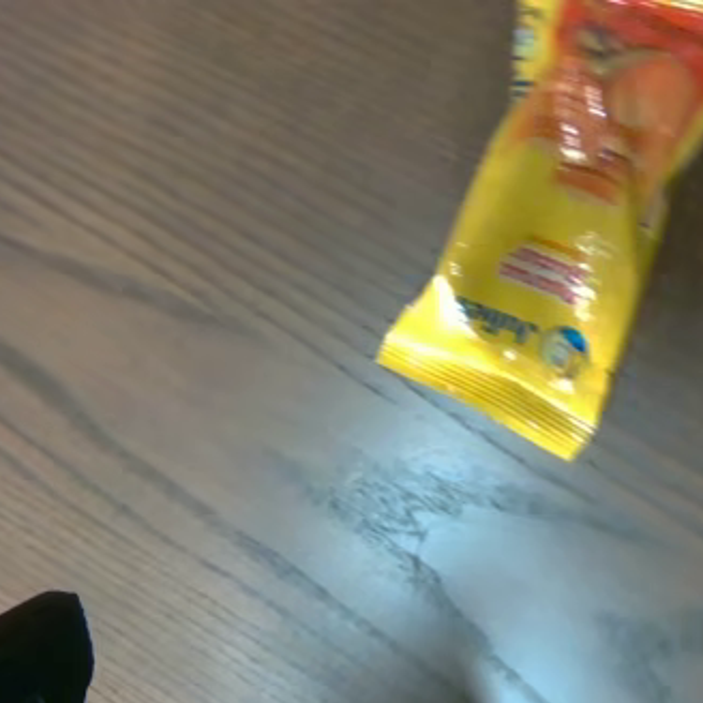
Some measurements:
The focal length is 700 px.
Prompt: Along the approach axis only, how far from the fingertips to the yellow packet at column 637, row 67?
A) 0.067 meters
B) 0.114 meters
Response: B

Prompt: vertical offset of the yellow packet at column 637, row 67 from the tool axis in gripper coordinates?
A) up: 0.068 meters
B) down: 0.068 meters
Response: A

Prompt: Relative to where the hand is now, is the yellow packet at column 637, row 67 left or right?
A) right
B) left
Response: A

